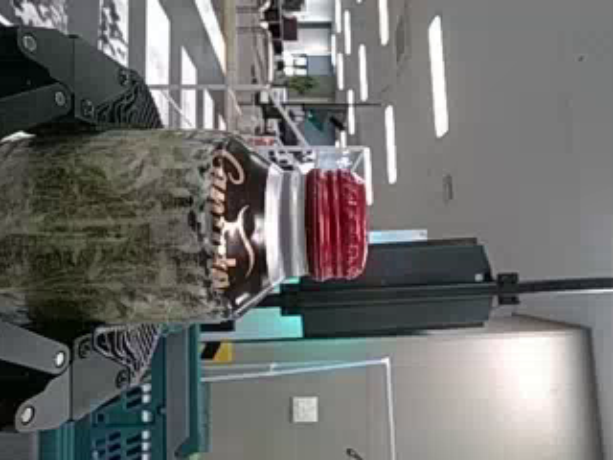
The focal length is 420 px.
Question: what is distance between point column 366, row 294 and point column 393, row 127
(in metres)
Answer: 5.12 m

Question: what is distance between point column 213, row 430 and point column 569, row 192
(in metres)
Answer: 2.43 m

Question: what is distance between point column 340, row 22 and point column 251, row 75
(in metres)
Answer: 2.05 m

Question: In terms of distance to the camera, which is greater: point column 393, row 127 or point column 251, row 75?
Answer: point column 251, row 75

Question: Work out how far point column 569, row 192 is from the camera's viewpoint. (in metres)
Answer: 2.43 m

